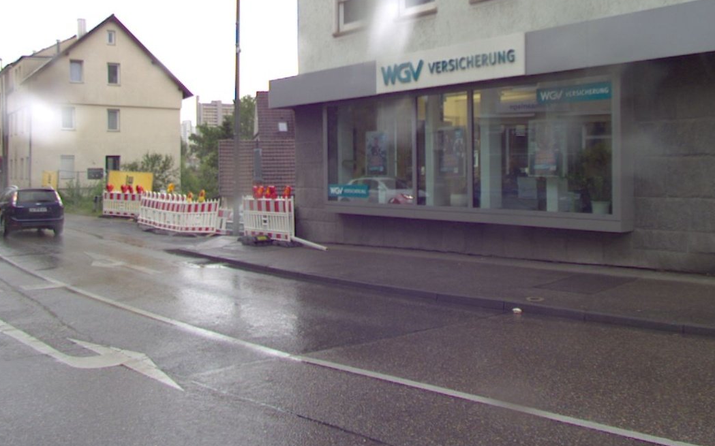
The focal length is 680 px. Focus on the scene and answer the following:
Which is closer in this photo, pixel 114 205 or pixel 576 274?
pixel 576 274

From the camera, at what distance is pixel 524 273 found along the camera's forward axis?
10.7 m

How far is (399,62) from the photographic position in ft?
41.2

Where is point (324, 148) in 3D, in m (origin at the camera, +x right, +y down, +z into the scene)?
(-0.78, -1.66, 15.34)

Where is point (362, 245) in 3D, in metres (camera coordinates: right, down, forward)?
(0.10, 0.45, 14.55)

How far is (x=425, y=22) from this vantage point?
12903 millimetres

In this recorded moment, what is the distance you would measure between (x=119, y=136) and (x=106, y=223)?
53.2 ft

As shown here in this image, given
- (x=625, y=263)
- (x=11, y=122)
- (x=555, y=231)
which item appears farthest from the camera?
(x=11, y=122)

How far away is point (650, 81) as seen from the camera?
9902mm

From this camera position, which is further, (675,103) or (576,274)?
(576,274)

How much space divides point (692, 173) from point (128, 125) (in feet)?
126

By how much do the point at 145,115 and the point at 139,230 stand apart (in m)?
21.2

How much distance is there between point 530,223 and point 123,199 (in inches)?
791

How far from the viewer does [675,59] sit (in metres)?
9.61

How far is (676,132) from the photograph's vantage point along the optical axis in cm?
974

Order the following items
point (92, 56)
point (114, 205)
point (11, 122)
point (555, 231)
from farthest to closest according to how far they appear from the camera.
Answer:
point (11, 122) > point (92, 56) > point (114, 205) > point (555, 231)

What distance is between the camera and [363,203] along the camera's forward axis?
1709cm

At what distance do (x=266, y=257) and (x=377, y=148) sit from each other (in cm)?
311

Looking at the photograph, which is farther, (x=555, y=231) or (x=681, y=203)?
(x=555, y=231)

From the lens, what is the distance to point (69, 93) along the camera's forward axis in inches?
1573

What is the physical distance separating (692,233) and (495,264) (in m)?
2.94

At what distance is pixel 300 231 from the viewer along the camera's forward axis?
16.0 meters

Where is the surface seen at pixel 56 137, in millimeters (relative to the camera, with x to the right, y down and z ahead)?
(-18289, -4961, 39730)
